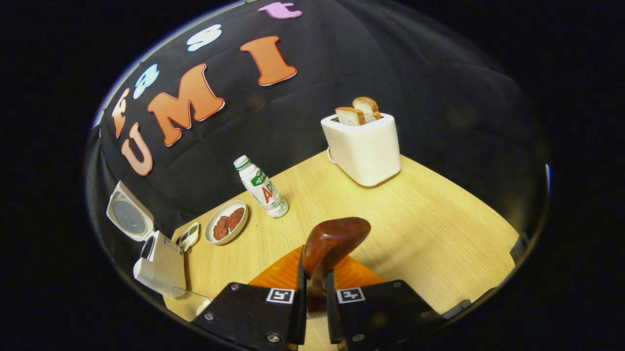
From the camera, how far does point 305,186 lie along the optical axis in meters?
0.488

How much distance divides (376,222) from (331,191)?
169 millimetres

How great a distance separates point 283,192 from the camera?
512 mm

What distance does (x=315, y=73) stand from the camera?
52.2 centimetres

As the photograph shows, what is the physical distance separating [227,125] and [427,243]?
750mm

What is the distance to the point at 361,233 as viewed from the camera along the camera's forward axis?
0.246ft

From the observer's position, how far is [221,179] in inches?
25.81

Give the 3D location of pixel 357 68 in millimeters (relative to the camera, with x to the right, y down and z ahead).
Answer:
(206, -583, 533)

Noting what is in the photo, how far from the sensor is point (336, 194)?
0.401 meters

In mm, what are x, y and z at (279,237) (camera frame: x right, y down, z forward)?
(-81, 158, 345)

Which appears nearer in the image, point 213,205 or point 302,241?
point 302,241

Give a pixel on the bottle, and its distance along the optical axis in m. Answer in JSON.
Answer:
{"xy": [261, 189], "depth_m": 0.355}

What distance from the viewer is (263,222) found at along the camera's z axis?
420 mm

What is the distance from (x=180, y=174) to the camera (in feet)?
1.888

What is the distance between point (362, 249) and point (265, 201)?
0.837 ft

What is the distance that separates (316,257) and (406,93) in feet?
2.789

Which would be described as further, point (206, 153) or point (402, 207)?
point (206, 153)

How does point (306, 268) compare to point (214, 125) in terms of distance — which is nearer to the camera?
point (306, 268)
